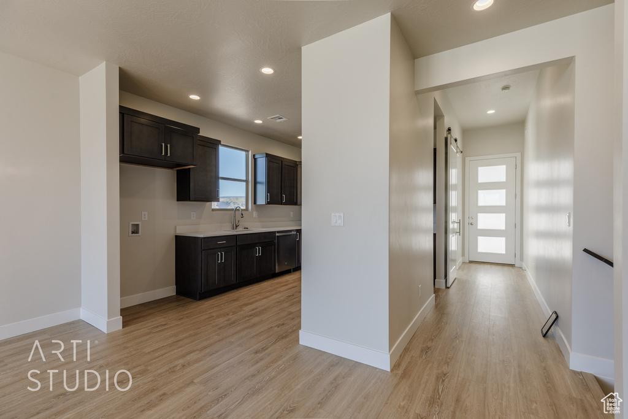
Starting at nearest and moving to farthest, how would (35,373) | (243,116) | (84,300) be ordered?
(35,373) → (84,300) → (243,116)

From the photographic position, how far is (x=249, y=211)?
5.49m

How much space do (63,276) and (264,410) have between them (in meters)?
2.78

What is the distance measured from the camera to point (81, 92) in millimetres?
3266

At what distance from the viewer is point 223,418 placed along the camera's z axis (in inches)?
67.2

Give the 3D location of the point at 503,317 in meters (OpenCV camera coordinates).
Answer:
(2.10, 1.20, 3.31)

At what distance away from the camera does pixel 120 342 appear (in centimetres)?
269

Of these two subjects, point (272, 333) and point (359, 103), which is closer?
point (359, 103)

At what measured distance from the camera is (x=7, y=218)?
9.12ft

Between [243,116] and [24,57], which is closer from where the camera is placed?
[24,57]

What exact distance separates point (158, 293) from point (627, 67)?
186 inches

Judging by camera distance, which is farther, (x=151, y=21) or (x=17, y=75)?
(x=17, y=75)

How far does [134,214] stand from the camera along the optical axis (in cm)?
379

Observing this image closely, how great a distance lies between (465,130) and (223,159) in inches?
207

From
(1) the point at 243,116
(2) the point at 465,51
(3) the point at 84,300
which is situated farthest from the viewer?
(1) the point at 243,116

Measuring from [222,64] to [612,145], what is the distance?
330 cm

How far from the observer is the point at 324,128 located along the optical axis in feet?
8.43

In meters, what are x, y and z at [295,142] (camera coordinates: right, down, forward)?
(-0.39, -1.44, 6.45)

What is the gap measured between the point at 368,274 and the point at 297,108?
2844 mm

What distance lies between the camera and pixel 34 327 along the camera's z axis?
9.68 feet

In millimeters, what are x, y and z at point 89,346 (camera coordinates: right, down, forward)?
(-1960, 1198, 2604)

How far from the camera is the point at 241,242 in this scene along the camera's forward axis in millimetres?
4516

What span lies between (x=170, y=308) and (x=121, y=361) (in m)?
1.34
